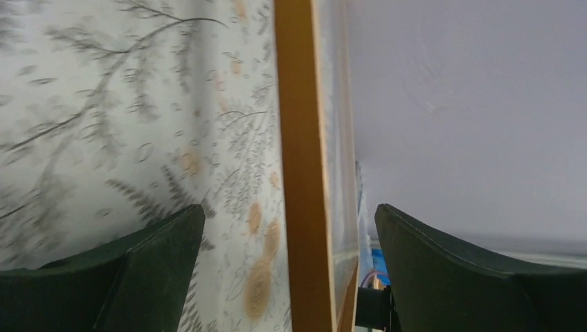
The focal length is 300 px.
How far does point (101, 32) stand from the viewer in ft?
0.355

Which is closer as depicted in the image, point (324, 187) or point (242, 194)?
point (324, 187)

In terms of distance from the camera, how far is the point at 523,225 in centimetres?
70.4

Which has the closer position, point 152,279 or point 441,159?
point 152,279

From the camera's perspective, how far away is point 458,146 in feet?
1.998

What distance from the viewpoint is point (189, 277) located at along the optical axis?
5.02 inches

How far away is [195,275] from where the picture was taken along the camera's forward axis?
0.519 feet

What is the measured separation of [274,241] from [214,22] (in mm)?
171

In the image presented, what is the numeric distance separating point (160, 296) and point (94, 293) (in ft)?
0.118

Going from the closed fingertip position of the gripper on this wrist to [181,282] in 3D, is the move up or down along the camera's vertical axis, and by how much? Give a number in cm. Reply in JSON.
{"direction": "down", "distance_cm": 2.7}

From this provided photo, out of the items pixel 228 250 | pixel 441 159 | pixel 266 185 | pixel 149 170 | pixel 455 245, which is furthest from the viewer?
pixel 441 159

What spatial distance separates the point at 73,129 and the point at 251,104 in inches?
5.09

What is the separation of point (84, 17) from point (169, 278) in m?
0.096

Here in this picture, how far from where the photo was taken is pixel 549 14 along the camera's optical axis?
16.64 inches

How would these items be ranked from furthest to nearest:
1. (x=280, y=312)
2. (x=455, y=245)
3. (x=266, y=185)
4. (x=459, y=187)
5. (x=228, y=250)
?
(x=459, y=187) > (x=280, y=312) > (x=266, y=185) > (x=228, y=250) > (x=455, y=245)

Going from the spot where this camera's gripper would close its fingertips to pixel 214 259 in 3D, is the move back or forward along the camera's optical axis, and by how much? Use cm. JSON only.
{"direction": "forward", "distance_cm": 2.5}

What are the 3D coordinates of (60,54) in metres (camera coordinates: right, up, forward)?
(-0.076, 0.037, 0.095)

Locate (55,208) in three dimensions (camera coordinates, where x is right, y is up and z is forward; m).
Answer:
(-0.077, -0.013, 0.094)

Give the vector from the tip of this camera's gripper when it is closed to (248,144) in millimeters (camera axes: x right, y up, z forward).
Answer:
(-31, 36, 62)

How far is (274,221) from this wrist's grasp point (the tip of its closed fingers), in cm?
10.8

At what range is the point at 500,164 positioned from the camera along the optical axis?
24.09 inches

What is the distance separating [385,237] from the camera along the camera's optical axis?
133 mm

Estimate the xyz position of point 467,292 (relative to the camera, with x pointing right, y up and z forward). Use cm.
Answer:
(4.2, -3.0, 7.1)

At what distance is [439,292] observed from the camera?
85 mm

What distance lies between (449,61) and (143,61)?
20.19 inches

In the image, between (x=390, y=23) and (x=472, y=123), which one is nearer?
(x=390, y=23)

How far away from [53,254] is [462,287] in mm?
120
